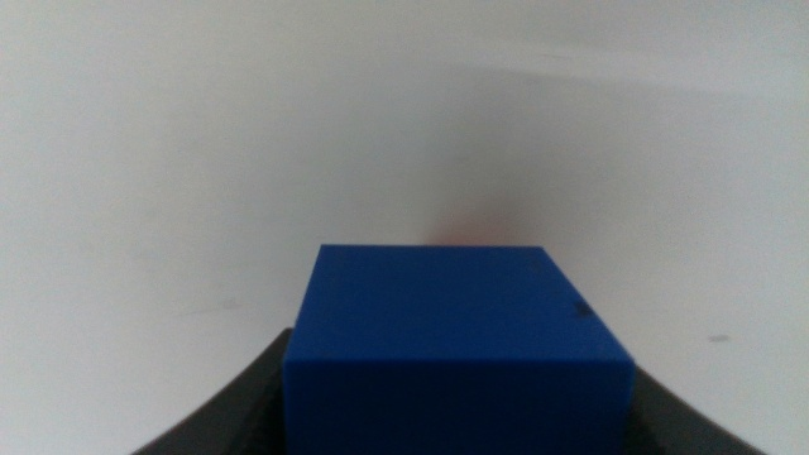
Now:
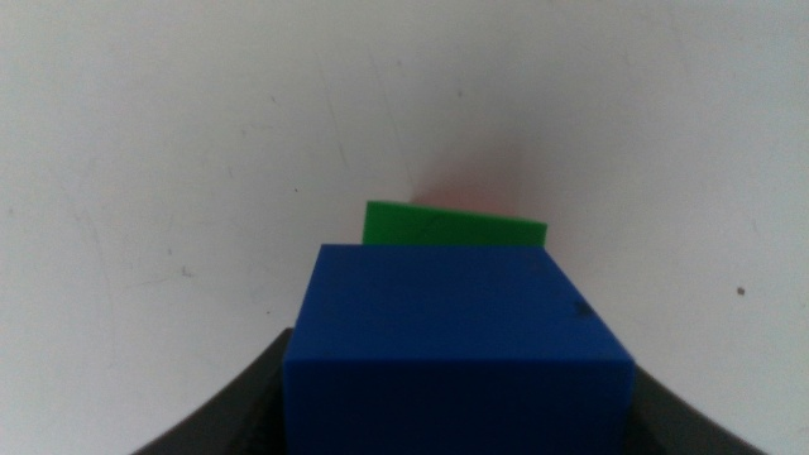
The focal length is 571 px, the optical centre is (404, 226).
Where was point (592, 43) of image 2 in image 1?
[579, 115]
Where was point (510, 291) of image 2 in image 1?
moved
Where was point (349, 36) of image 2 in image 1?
[370, 108]
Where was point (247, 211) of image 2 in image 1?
[279, 254]
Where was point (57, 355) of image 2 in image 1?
[116, 373]
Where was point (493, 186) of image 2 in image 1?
[491, 237]
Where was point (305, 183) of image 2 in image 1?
[328, 231]
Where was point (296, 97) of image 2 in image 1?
[323, 159]
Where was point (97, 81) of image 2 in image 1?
[162, 143]
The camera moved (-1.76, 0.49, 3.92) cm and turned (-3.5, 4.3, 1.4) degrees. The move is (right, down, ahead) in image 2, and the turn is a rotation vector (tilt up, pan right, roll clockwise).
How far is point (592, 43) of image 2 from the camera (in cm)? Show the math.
In image 1: (579, 115)
Lens distortion: small
Without the rotation = (579, 115) rotated by (3.5, -4.3, -1.4) degrees = (532, 77)
Parallax in x = 532 - 592 = -60 px
Pixels from centre = 532 - 404 = 128 px
Depth = (focal length * move right - pixels from centre * move ahead) / parallax = (571 * (-1.76) - 128 * 3.92) / (-60) = (-1004.96 - 501.76) / (-60) = -1506.72 / (-60) = 25.1 cm
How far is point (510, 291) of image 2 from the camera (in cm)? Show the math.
In image 1: it moved, so can't triangulate
Depth: about 13.0 cm
